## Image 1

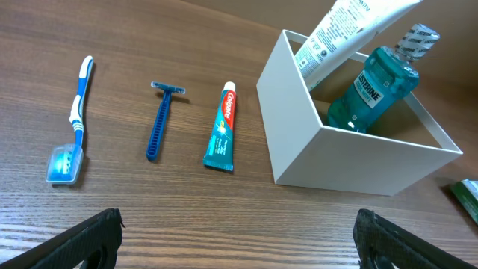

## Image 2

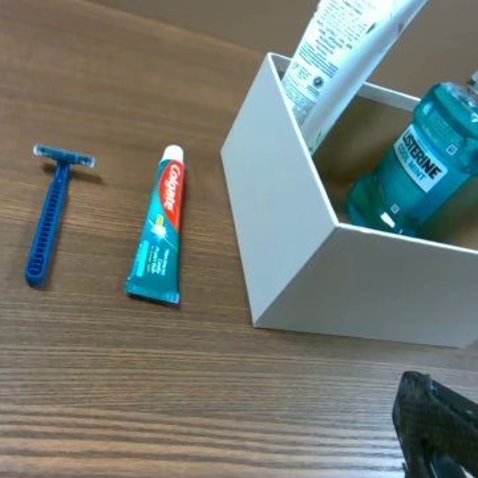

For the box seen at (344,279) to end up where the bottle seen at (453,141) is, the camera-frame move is 100 millimetres to the right, 94 millimetres up and 58 millimetres forward.
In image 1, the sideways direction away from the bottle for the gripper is left.
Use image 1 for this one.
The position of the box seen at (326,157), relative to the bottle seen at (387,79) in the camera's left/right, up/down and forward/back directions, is 100 millimetres to the left, 94 millimetres down and 58 millimetres back.
